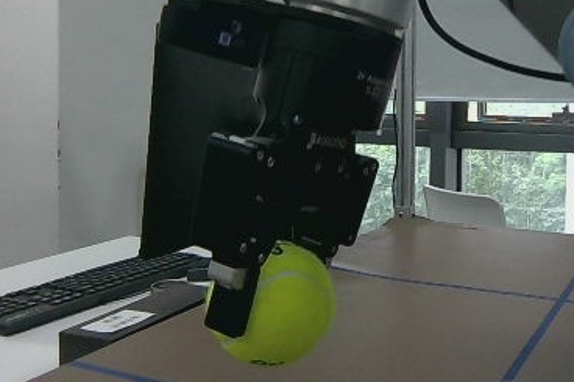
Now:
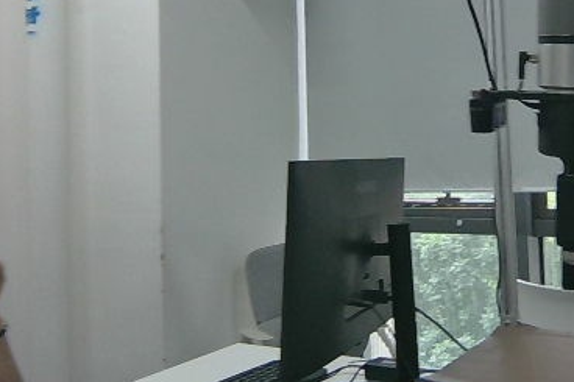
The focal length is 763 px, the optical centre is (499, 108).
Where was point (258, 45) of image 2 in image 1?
out of view
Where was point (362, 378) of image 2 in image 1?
hidden
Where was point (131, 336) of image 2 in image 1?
[26, 230]
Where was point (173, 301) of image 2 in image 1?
[71, 197]
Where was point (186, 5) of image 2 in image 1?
out of view
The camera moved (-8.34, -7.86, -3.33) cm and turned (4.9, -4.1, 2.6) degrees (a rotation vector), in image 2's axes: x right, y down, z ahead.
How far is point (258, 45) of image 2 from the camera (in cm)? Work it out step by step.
Same point in image 1: out of view, so can't triangulate
Depth ≈ 273.9 cm
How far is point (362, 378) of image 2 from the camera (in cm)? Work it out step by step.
Same point in image 1: hidden, so can't triangulate
Depth ≈ 138.4 cm
